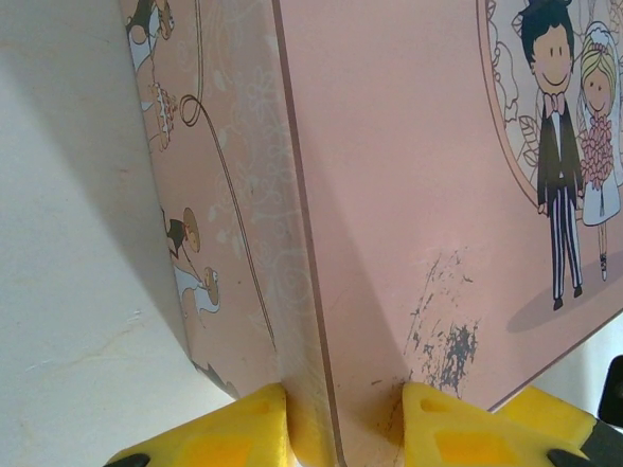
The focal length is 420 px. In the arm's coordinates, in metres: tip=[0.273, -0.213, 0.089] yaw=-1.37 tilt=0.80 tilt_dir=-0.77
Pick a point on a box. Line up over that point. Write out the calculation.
Box: pixel (404, 196)
Where the gripper would land: (346, 408)
Error right in the picture ≈ 0.009 m
Error up in the picture ≈ 0.047 m
Picture right, in the arm's axes = (cos(yaw), sin(yaw)) = (cos(-1.37), sin(-1.37)) = (0.199, -0.980)
Picture up, in the arm's axes = (-sin(yaw), cos(yaw)) = (0.980, 0.199)
Move = error right × picture right + error up × picture up = 0.009 × (0.199, -0.980) + 0.047 × (0.980, 0.199) = (0.048, 0.001) m
Target = tip + move = (0.273, -0.213) + (0.048, 0.001) = (0.321, -0.212) m
Length of the move = √(0.048² + 0.001²) = 0.048 m
Lined up to begin with (within 0.02 m)? 0.048 ≥ 0.02, so no
